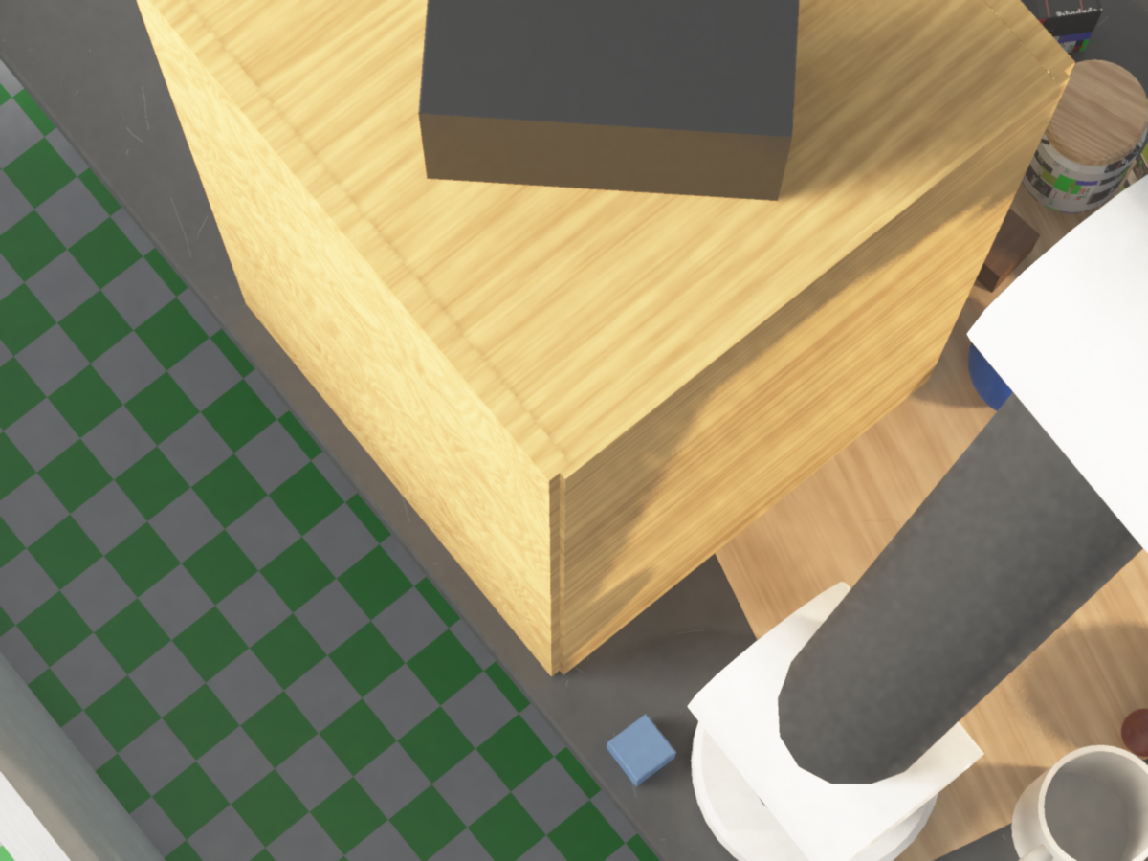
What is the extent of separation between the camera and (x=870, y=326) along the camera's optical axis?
1.56 m

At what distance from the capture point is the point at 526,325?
1341 millimetres

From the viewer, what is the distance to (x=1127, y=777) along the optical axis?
178.0 cm

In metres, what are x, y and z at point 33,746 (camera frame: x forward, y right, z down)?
(2.006, -0.330, 0.193)

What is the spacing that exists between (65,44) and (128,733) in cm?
80.9

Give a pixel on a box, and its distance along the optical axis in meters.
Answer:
(611,94), 1.272 meters

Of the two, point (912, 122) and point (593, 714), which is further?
point (593, 714)

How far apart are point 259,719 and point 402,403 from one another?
3.485 feet

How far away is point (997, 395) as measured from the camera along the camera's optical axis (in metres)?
1.84

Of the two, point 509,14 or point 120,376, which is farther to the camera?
point 120,376

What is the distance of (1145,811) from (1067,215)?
1.179 feet

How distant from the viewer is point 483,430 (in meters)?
1.39

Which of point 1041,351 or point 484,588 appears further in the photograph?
point 484,588

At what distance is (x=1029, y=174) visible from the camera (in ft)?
6.19

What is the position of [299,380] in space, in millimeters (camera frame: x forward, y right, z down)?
(1889, -158, -29)

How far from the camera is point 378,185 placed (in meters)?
1.35

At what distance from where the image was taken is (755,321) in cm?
134.2

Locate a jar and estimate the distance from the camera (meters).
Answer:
(1089,139), 1.816 meters

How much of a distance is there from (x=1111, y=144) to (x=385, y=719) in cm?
97.9
